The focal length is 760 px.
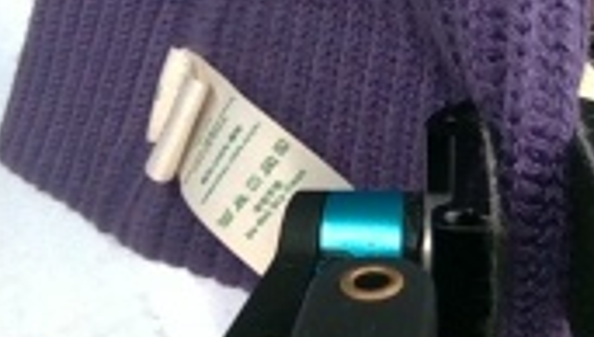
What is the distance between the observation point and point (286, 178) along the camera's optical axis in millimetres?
170

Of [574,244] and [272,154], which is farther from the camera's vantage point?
[272,154]

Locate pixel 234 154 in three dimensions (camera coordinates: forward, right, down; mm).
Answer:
(180, -13, -3)

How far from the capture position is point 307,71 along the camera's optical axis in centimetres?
16.8

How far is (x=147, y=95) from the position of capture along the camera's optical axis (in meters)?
0.200

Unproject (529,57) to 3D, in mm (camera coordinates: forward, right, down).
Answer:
(99, 32, -15)

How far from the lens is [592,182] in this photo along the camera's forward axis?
0.284 ft

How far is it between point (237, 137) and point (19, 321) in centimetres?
20.3

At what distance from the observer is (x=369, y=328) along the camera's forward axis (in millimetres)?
63

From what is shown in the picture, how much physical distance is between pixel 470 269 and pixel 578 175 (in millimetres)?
25

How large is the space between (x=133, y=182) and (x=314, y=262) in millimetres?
130

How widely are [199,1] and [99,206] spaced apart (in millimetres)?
64

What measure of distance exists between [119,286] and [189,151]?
182 millimetres

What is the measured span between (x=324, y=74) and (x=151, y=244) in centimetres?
7.2

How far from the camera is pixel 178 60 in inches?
7.33

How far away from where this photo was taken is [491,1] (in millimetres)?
100

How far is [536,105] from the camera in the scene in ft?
0.331

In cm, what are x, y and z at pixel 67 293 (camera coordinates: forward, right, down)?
(35.1, -9.5, 5.3)

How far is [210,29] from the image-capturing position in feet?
0.603
